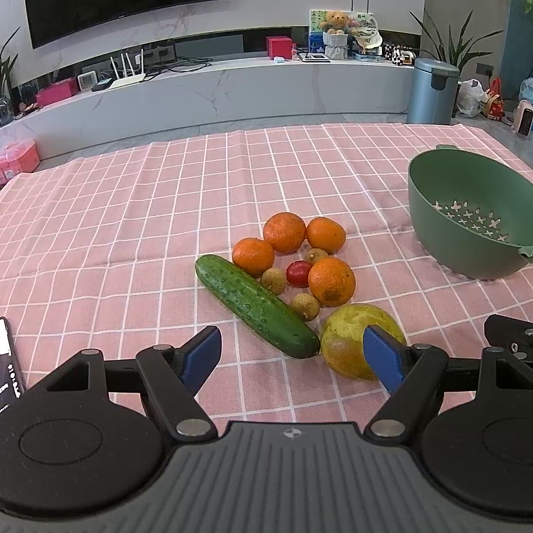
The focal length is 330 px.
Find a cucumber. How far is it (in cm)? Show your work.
Position in the image: (254, 305)
Edge pixels: (243, 322), (270, 291)
Span in pixels = √((270 - 243)² + (322 - 291)²) = 41 px
True span ≈ 3.6 cm
Depth = focal length × true span / span in pixels = 330 × 3.6 / 41 = 29.0 cm
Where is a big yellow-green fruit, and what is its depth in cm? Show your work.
Position in the image: (348, 332)
Edge pixels: (333, 370), (384, 310)
Span in pixels = √((384 - 333)² + (370 - 310)²) = 79 px
True span ≈ 6.1 cm
Depth = focal length × true span / span in pixels = 330 × 6.1 / 79 = 25.5 cm
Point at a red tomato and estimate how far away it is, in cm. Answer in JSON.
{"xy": [298, 274], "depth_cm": 32.9}
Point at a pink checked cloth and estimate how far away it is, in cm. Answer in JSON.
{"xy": [113, 205], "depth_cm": 45.7}
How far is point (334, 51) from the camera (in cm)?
162.2
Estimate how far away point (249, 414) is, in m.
0.244
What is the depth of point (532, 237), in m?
0.335
